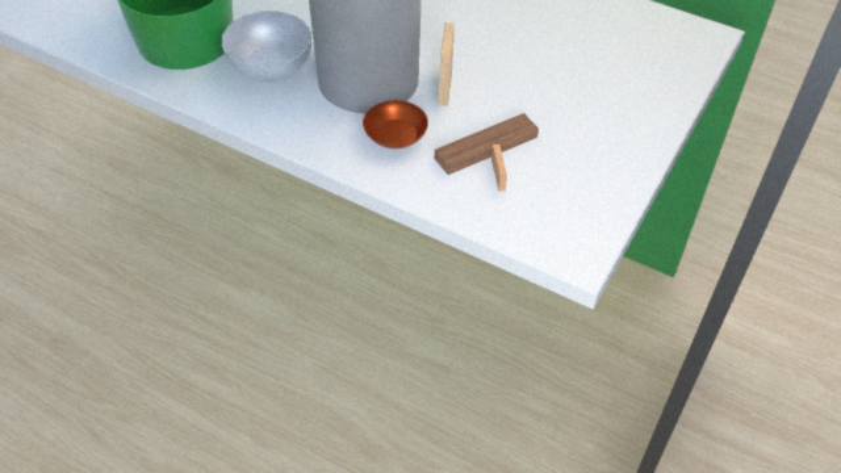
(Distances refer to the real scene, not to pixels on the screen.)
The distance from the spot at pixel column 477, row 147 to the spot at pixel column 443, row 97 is 9.9 cm.
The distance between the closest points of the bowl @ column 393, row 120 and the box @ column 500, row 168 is 8.3 cm.
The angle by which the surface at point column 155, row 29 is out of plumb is 3°.
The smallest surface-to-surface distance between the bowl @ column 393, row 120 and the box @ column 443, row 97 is 3.9 cm.
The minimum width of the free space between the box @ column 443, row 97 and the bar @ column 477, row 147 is 7.1 cm.
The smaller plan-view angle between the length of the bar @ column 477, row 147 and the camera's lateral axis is 30°.
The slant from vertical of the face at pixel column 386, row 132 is 90°.
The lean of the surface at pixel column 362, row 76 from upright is 1°.
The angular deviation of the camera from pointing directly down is 40°.
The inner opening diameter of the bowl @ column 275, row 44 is 11.3 cm.
